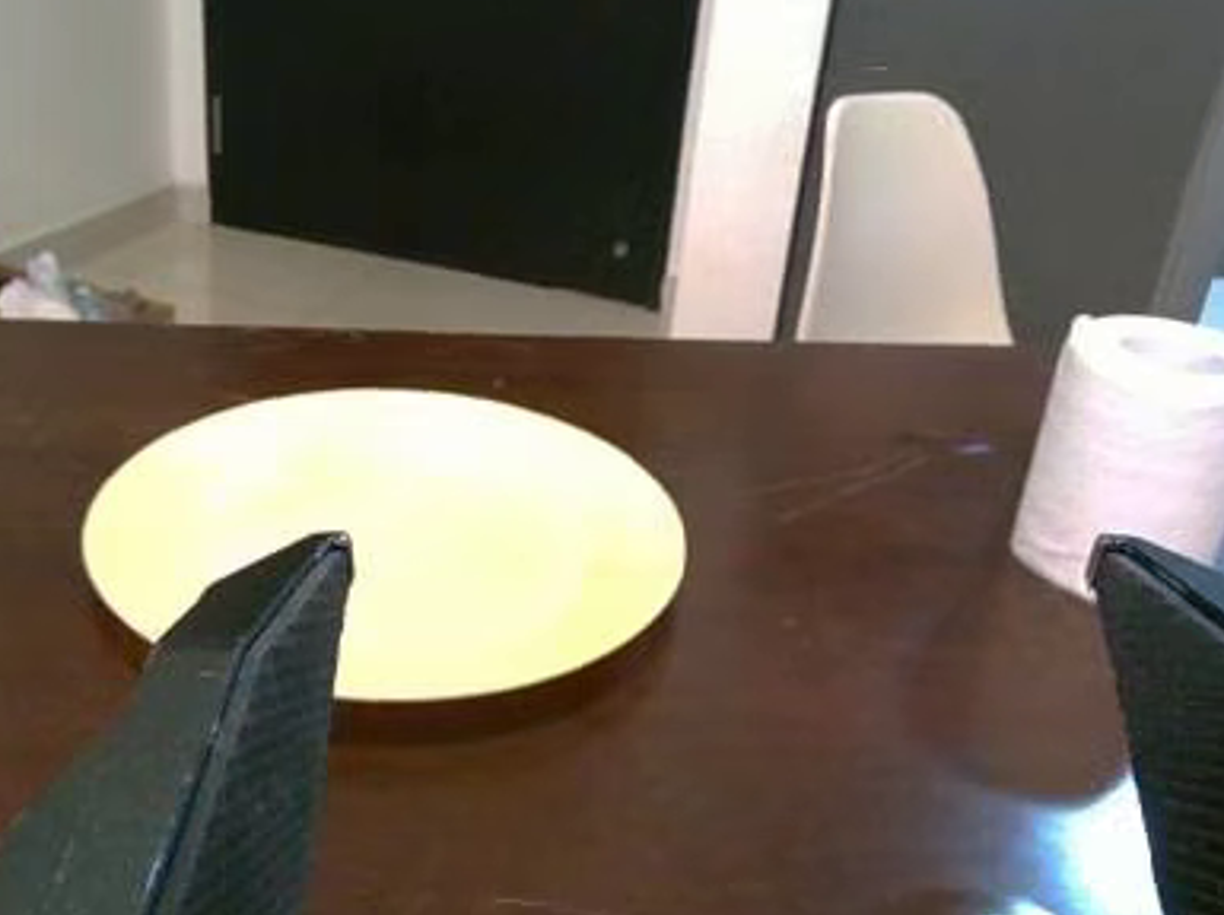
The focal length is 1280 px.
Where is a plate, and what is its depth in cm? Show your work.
Pixel: (522, 551)
Endpoints: (84, 546), (685, 546)
Apparent size = 685 − 84 = 601 px
Physical size ≈ 21.0 cm
Distance from the camera = focal length × physical size ÷ apparent size = 1280 × 21.0 ÷ 601 = 44.7 cm
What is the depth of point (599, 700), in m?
0.410
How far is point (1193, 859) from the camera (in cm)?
9.0
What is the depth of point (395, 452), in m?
0.538
